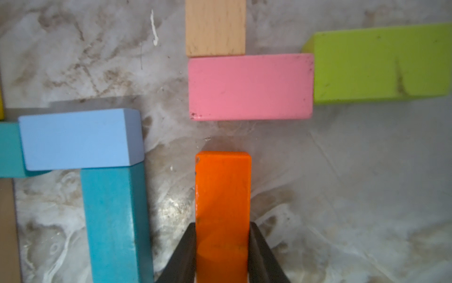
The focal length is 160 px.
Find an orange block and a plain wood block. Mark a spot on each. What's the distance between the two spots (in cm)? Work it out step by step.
Orange block: at (223, 196), depth ≈ 8.1 cm
Plain wood block: at (215, 27), depth ≈ 7.6 cm
Offset in the image plane ≈ 7.7 cm
Depth offset = 8.1 - 7.6 = 0.5 cm
Total distance = √(offset in the image plane² + depth offset²) = √(7.7² + 0.5²) = 7.7 cm
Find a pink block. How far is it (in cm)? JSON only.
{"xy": [250, 86], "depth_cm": 7.7}
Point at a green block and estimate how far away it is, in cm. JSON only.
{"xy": [381, 64], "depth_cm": 7.3}
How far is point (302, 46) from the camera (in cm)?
8.7
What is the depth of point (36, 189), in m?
0.104
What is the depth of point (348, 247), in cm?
9.5
